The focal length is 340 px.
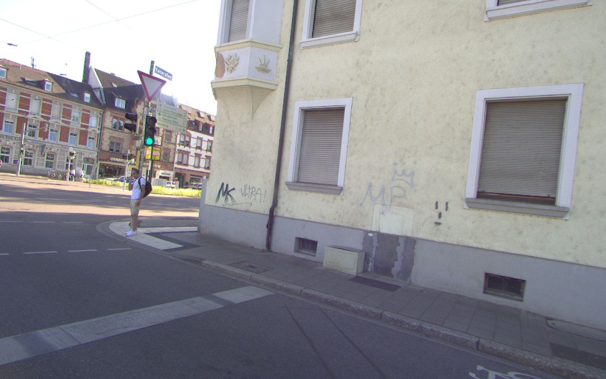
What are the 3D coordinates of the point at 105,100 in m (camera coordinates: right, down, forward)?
(-31.85, -13.80, 55.58)

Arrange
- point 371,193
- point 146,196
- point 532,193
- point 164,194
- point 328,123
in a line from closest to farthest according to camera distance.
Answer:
point 532,193
point 371,193
point 328,123
point 146,196
point 164,194

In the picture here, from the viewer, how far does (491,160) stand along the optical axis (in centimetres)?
603

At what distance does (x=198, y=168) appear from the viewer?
71.4 m

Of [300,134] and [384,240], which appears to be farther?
[300,134]

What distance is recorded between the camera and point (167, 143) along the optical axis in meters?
65.0

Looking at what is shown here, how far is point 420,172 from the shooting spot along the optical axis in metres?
6.57

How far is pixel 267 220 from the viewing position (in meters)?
8.42

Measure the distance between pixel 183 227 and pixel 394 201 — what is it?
7.09 m

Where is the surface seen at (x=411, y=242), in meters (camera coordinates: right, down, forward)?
(2.11, 0.98, 6.46)

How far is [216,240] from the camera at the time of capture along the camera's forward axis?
9.15 m

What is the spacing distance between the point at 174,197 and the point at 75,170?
3114cm

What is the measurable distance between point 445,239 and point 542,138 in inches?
90.9

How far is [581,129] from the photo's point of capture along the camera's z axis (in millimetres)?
5244

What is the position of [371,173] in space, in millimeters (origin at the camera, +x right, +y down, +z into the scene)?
(1459, -327, 7083)

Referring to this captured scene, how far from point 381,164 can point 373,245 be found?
5.32 ft

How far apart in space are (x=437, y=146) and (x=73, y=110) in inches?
2336

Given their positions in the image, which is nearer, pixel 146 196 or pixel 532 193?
pixel 532 193

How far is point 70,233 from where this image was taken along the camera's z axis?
27.4 ft

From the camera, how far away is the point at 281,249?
8091 millimetres

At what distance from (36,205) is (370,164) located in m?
12.6

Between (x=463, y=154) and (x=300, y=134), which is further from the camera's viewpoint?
(x=300, y=134)

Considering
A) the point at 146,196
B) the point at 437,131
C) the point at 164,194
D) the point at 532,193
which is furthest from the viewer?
the point at 164,194
